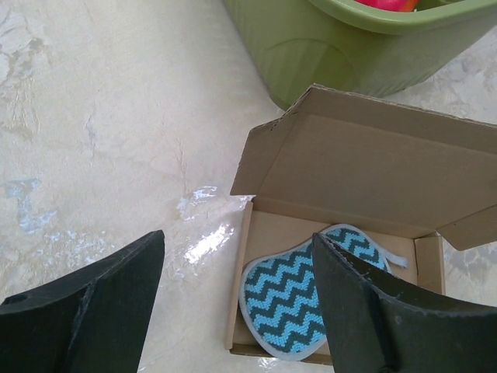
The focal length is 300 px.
Input: In the image, should the olive-green plastic bin located at (340,44) move up or down to reach the plain brown cardboard paper box located at (404,174)?
Output: down
Input: The plain brown cardboard paper box located at (404,174) right or left of gripper?
Output: right
Input: Tell me if the olive-green plastic bin located at (340,44) is on the left or right side of the fingertips as seen in the image.
Output: right
